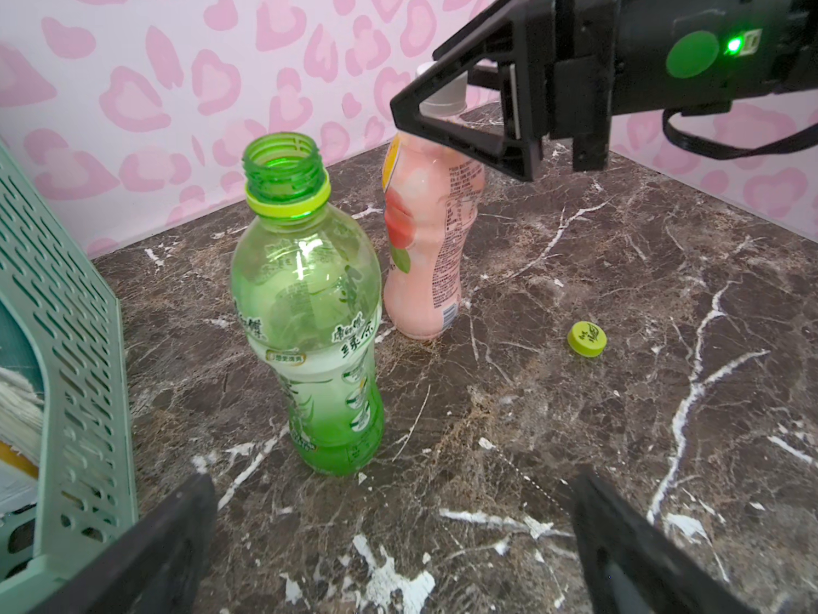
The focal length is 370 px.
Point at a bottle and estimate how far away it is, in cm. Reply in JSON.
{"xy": [305, 269], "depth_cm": 14.1}
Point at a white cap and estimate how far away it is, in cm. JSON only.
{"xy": [444, 103], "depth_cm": 20.9}
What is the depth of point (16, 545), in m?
0.235
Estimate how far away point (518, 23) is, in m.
0.133
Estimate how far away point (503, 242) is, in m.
0.434
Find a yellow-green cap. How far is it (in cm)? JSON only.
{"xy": [587, 338], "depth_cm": 33.0}
